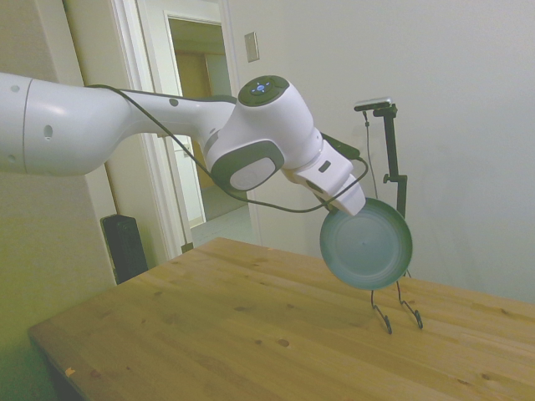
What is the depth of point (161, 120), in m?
0.496
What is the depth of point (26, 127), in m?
0.330
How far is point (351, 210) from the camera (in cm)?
53.4
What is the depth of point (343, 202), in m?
0.515
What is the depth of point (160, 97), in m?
0.484
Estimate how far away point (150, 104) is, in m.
0.472
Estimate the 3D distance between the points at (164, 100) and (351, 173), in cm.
30.7
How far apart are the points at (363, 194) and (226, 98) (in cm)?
27.4
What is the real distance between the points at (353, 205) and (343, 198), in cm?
2.9
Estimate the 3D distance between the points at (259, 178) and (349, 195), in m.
0.148
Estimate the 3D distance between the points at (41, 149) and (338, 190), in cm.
39.0
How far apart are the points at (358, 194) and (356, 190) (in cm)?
1.0
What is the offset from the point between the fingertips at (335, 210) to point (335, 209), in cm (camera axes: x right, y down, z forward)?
-0.5, -0.2, -2.3
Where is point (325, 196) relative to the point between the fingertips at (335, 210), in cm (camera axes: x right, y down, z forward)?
-4.2, -2.7, -11.4
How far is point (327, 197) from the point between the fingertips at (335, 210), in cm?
12.7
